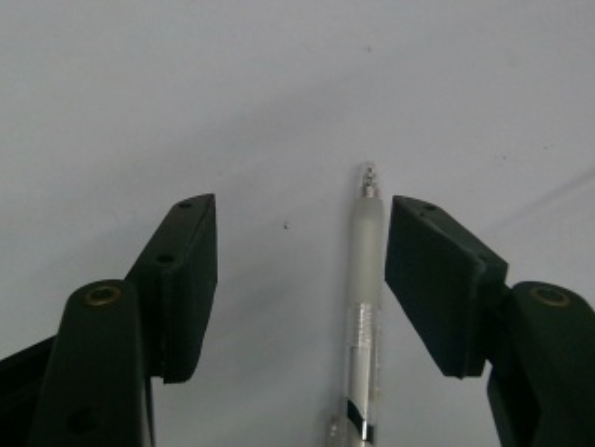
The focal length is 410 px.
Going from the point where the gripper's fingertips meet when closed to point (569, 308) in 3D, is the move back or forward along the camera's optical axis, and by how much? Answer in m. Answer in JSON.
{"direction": "back", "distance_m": 0.041}

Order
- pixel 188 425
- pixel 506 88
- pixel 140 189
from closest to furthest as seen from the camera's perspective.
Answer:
pixel 188 425 → pixel 140 189 → pixel 506 88

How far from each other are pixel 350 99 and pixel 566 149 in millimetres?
89

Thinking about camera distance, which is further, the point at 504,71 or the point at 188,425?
the point at 504,71

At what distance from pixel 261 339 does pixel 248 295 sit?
1.6 cm

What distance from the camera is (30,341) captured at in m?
0.135

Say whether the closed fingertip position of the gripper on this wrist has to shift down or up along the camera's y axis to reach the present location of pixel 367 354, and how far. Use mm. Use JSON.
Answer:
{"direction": "down", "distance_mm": 42}

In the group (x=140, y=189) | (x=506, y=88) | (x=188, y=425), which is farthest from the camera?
(x=506, y=88)

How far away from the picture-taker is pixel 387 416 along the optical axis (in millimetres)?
136

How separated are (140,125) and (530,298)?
147mm

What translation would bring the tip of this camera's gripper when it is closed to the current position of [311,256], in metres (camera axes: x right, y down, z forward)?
(0.001, 0.010, 0.038)

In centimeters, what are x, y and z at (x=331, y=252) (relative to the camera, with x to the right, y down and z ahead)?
(1.2, 1.1, 15.1)

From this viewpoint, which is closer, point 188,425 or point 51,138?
point 188,425

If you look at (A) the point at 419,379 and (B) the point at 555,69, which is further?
(B) the point at 555,69

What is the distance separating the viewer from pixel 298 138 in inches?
6.42

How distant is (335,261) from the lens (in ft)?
0.492

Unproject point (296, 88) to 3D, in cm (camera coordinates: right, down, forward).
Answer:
(-0.1, -5.6, 16.9)

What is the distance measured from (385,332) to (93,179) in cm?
12.4

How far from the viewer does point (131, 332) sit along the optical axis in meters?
0.062

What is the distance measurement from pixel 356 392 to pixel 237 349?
0.138ft

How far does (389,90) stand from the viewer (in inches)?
6.74

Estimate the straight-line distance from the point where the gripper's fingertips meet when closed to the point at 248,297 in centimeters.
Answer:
4.6

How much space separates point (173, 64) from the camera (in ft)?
0.557

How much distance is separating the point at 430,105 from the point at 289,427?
13.5 centimetres

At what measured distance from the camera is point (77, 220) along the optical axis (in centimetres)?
14.8

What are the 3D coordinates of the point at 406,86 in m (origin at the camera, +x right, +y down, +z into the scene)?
(0.045, -0.058, 0.172)

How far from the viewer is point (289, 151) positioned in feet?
0.529
